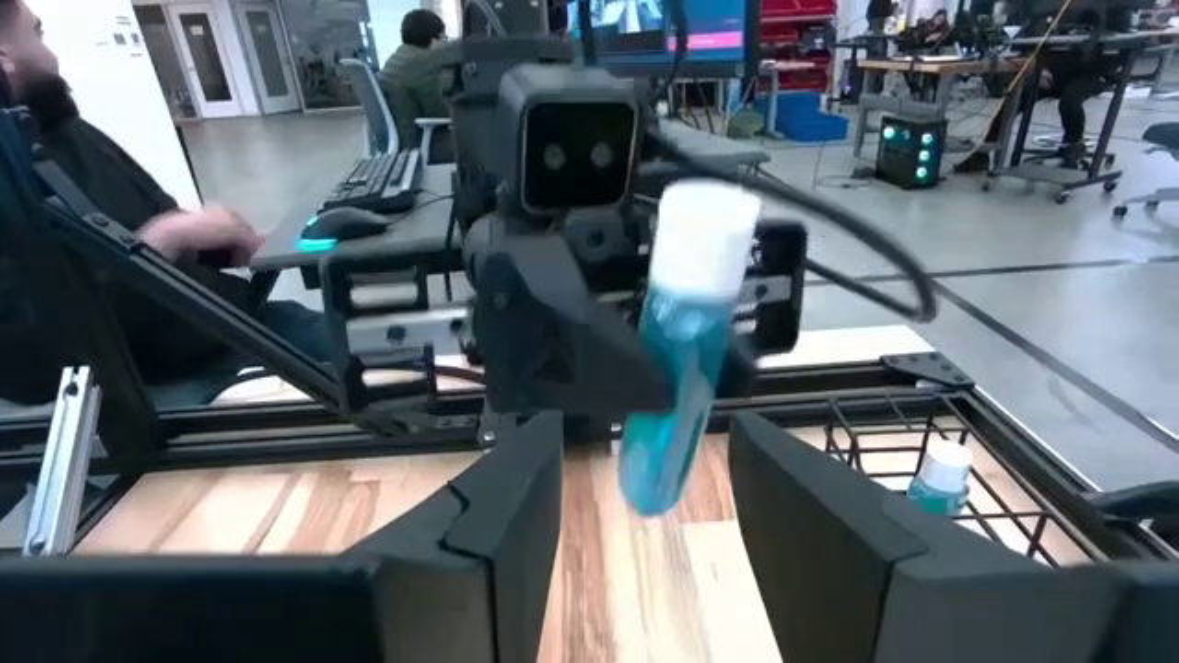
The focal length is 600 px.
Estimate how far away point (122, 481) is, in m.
0.502
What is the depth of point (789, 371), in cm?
57.9
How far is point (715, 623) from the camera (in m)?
0.359
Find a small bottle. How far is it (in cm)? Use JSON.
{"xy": [940, 488], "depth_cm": 32.8}
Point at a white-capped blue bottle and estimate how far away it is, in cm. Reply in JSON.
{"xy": [710, 210], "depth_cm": 12.9}
